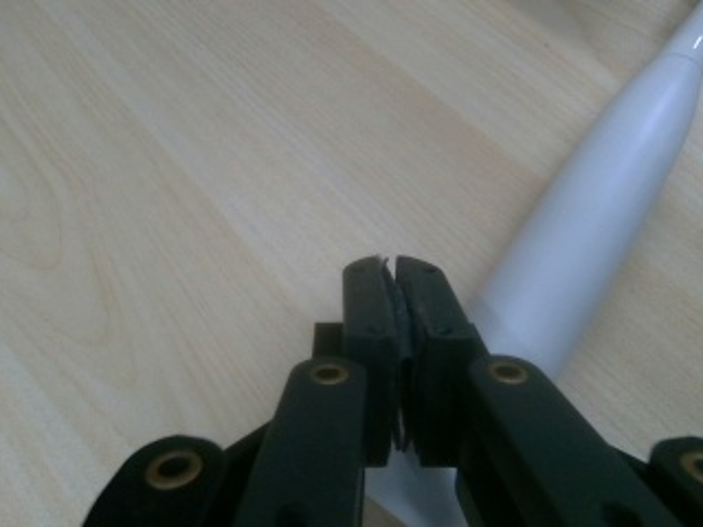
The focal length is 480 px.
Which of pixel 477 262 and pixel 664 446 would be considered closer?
pixel 664 446

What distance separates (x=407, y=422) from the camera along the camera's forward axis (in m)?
0.082

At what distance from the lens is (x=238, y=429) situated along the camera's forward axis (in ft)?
0.391

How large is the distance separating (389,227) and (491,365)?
7.5 cm

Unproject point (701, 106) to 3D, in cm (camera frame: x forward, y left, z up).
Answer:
(15.7, -11.5, 5.2)

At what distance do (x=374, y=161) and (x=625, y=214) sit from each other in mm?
74

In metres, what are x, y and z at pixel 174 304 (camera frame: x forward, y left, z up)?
(0.133, 0.050, -0.011)

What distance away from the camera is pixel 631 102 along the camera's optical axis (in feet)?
0.510

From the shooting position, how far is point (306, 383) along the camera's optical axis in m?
0.068

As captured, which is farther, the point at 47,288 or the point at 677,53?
the point at 677,53

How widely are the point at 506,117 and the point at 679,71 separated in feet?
0.198

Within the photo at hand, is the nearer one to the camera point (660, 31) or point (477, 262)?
point (477, 262)

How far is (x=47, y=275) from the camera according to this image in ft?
0.453

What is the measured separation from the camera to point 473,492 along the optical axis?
0.229 feet

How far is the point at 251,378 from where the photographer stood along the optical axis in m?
0.124

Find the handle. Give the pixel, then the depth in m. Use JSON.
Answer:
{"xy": [592, 209], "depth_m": 0.134}

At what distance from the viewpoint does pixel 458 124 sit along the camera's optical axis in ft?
0.515

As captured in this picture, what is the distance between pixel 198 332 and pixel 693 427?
127 mm
